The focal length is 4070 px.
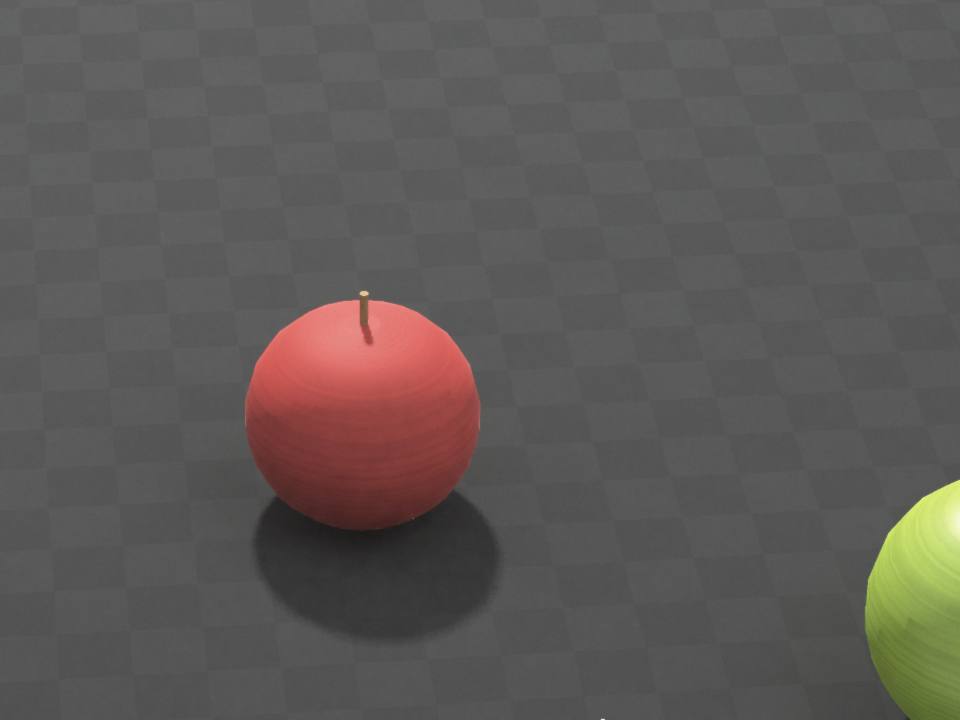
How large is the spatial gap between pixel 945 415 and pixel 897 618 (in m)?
0.176

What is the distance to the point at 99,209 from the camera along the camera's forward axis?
52.12 inches

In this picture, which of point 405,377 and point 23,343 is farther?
point 23,343

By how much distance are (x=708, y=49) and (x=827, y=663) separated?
1.153 feet

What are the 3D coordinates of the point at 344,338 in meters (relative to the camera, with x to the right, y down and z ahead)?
(-0.038, -0.006, 1.150)

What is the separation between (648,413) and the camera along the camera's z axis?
48.53 inches

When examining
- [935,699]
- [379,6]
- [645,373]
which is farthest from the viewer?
[379,6]

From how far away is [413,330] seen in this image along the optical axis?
3.794 feet

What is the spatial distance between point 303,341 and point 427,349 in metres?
0.035

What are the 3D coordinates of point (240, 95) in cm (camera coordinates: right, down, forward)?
(-8.2, -9.0, 138.9)

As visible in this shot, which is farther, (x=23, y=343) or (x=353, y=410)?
(x=23, y=343)

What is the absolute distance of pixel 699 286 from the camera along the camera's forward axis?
1.294 metres

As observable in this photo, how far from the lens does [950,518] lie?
1.072 metres

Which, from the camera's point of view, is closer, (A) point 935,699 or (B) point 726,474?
(A) point 935,699

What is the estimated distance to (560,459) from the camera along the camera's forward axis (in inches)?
47.68

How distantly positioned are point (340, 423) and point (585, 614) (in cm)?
8.8

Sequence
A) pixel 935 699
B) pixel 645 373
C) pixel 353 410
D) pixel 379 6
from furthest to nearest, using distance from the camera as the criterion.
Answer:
pixel 379 6 > pixel 645 373 > pixel 353 410 > pixel 935 699

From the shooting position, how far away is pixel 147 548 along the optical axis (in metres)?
1.168

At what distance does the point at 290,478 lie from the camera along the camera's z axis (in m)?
1.152

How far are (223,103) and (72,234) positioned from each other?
0.320 feet

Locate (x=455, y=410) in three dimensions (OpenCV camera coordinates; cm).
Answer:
(-0.7, 1.4, 115.2)

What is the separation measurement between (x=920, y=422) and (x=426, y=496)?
0.168 meters

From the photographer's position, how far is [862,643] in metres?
1.139
